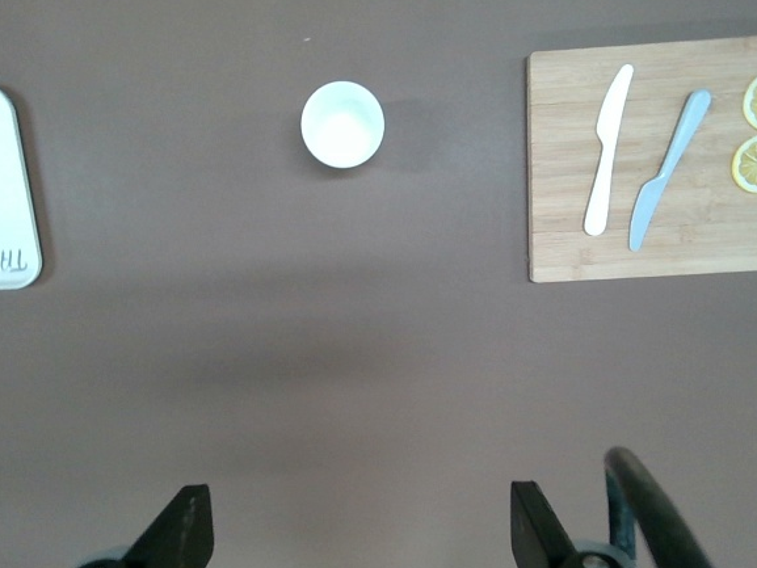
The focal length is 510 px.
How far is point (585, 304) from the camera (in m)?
0.57
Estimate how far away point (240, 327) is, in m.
0.59
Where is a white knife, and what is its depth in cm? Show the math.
Location: (610, 113)
Edge pixels: (591, 235), (620, 70)
Size in pixels = sqrt((620 - 591)**2 + (235 - 70)**2) = 168 px
Real size ~ 16.9 cm
Distance = focal length * real size / size in pixels = 510 * 16.9 / 168 = 51.3 cm
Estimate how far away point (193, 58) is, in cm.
53.1
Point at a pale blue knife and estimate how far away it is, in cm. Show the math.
Location: (698, 102)
Edge pixels: (630, 240), (703, 89)
Size in pixels = sqrt((703 - 630)**2 + (240 - 89)**2) = 168 px
Real size ~ 16.5 cm
Distance = focal length * real size / size in pixels = 510 * 16.5 / 168 = 50.1 cm
